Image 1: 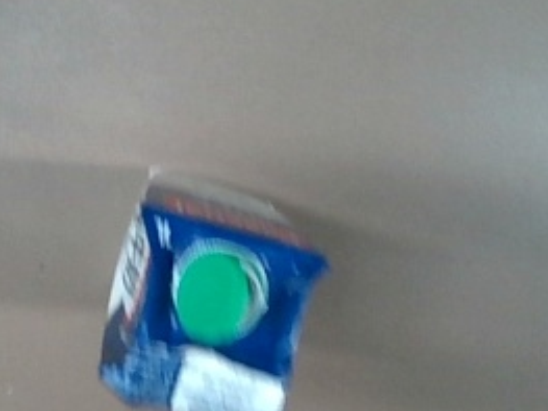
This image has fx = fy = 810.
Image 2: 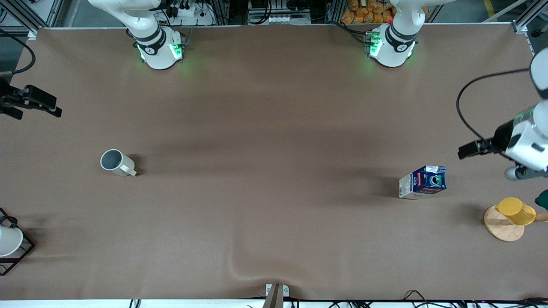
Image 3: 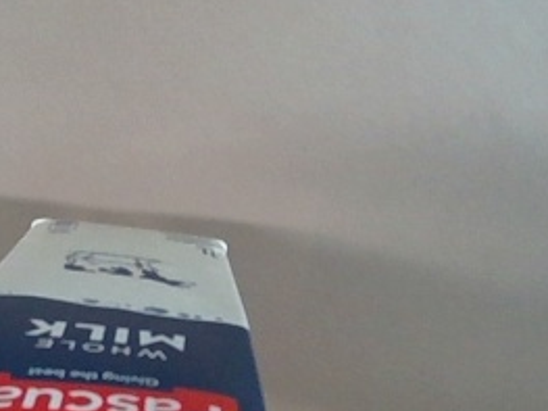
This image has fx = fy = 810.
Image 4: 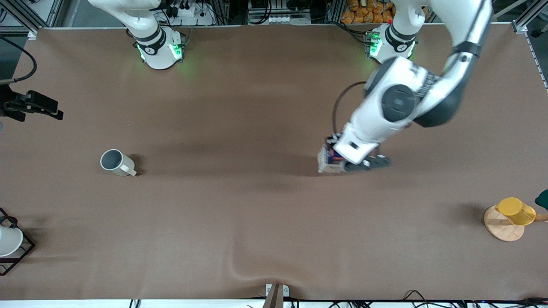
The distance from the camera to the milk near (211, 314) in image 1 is 28.0cm.
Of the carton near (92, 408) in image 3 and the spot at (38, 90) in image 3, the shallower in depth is the carton near (92, 408) in image 3.
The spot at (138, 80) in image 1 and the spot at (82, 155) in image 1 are 5.4cm apart.
